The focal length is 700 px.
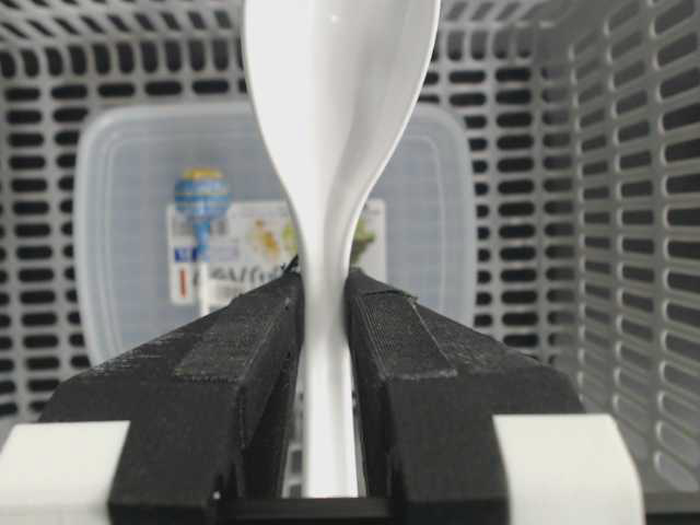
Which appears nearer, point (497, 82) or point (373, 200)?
point (373, 200)

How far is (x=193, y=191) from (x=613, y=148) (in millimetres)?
235

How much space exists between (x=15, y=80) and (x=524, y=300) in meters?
0.35

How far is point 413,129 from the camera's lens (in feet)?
1.20

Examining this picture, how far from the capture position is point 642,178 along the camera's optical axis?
36.9cm

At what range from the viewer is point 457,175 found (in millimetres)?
366

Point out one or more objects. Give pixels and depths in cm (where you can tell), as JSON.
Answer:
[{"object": "shopping basket", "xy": [634, 219], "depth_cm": 38.4}, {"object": "chinese spoon", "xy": [340, 109]}]

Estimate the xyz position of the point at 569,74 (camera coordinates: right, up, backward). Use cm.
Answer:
(14.3, 11.3, -42.8)

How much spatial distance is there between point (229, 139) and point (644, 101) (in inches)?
8.62

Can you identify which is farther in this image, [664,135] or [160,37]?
[160,37]

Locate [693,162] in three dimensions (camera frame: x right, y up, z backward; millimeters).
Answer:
(168, 45, -327)

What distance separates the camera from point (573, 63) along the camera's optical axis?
1.389 feet

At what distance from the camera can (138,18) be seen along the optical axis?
0.40 metres

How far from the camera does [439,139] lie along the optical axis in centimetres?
36.7

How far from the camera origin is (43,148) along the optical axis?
1.440ft

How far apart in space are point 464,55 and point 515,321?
0.580ft

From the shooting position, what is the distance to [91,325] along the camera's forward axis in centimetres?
36.5
